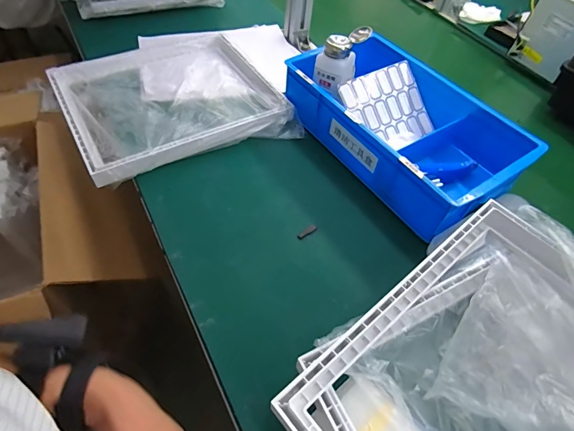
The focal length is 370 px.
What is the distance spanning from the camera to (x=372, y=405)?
1.067 feet

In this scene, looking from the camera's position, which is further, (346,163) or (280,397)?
(346,163)

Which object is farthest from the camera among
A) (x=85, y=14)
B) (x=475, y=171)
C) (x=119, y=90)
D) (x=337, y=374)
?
(x=85, y=14)

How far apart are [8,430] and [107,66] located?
0.608 metres

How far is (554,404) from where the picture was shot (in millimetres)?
287

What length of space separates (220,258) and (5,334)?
21.6cm

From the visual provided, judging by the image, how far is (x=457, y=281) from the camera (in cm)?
38.0

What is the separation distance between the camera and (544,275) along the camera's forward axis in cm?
37.3

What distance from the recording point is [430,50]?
3.225ft

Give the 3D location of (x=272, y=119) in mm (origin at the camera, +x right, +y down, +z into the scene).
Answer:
(-23, -153, 584)

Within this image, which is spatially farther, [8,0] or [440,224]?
[8,0]

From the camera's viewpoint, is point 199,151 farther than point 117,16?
No

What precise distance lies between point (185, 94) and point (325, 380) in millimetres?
498

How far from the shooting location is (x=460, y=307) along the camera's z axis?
0.377m

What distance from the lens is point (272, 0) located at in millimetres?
964

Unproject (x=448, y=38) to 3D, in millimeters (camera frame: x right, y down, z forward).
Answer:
(409, -446, 924)

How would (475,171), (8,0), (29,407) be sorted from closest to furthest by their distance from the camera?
(29,407), (475,171), (8,0)

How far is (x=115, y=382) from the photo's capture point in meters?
0.339

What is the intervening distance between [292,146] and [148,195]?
23.2cm

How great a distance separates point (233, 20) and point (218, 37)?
8.77 inches

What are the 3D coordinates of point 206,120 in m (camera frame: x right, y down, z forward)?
(-0.127, -0.149, 0.572)

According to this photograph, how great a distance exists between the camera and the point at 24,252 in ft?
2.383

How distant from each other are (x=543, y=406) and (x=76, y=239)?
65.6cm
